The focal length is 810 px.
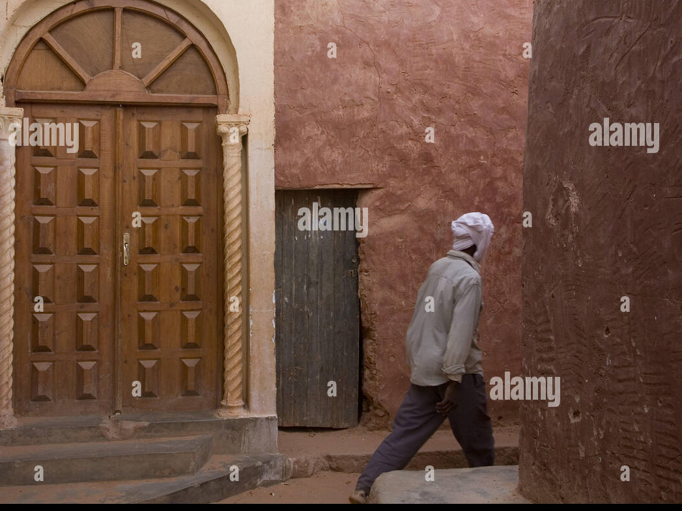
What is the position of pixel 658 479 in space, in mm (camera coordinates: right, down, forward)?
(902, 637, 2316)

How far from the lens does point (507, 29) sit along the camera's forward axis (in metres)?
6.84

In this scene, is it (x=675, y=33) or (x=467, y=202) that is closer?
(x=675, y=33)

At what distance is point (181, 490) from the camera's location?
16.7 ft

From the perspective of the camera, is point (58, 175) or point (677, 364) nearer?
point (677, 364)

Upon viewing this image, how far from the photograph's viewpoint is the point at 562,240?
287cm

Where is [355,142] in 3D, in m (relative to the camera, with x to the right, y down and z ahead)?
(0.12, -0.92, 6.59)

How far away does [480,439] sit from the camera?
4.62m

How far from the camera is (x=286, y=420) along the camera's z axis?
6754 mm

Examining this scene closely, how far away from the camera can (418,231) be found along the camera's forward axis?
669 cm

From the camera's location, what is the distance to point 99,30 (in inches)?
232

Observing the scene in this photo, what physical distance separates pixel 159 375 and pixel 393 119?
2.76m

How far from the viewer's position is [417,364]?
4.61 meters

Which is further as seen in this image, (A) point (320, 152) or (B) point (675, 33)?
(A) point (320, 152)

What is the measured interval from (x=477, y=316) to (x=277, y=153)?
260 centimetres

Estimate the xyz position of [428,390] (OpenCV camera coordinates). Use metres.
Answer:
(0.49, 0.76, 4.56)

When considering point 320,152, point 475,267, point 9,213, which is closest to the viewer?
point 475,267

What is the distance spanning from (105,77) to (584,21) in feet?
13.2

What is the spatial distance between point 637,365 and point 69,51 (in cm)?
479

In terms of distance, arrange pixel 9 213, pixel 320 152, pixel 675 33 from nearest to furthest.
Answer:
1. pixel 675 33
2. pixel 9 213
3. pixel 320 152

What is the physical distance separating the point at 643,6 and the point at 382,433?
486 cm

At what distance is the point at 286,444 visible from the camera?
639 centimetres

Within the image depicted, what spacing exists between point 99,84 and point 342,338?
2793 millimetres
